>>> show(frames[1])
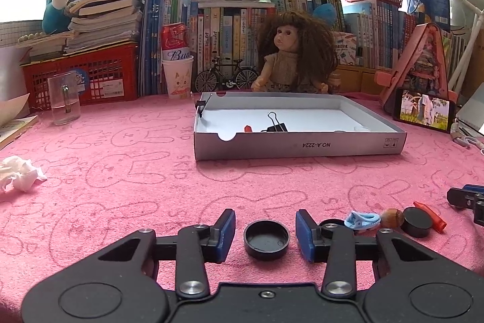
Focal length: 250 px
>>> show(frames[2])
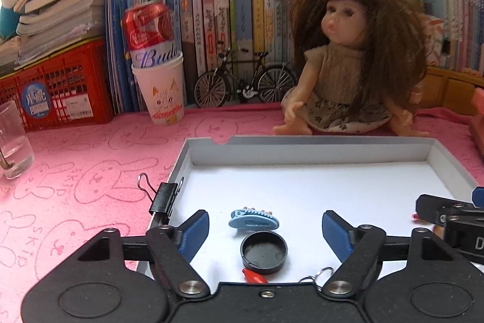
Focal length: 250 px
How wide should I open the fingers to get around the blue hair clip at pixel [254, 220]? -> 1.8 cm
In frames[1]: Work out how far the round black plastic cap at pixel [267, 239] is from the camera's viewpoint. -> 18.1 cm
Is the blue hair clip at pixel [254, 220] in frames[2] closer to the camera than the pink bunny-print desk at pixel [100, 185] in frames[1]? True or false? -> true
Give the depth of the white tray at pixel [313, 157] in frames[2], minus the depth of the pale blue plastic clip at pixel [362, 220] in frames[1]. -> 8.4 cm
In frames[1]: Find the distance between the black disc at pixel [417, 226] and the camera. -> 18.9 cm
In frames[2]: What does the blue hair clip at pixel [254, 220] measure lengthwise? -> 3.7 cm
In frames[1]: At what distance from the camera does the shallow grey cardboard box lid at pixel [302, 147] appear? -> 30.8 cm
